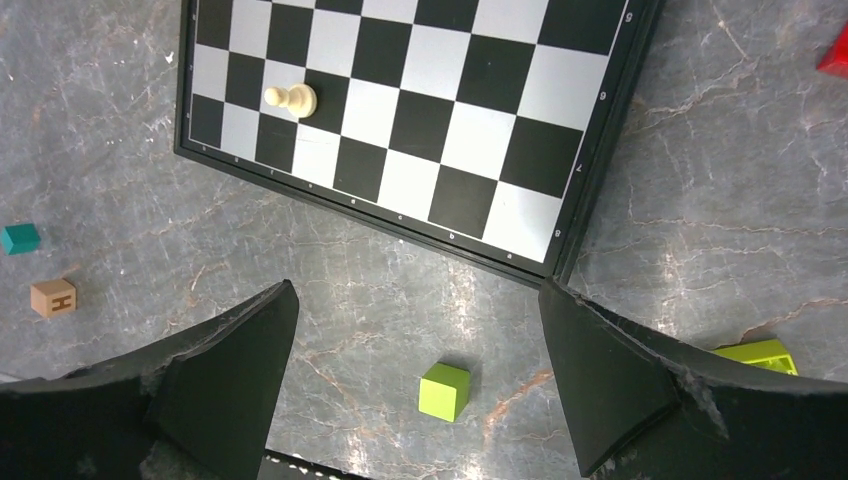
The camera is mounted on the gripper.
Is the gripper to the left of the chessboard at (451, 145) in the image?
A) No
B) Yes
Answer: B
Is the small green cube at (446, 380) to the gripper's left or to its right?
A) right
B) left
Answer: A
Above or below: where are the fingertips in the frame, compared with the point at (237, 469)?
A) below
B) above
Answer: B
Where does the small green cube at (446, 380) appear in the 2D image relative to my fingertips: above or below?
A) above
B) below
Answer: B
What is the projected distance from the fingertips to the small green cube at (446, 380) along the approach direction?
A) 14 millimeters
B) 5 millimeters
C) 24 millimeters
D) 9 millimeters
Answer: C
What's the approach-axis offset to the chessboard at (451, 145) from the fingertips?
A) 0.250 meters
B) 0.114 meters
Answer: B
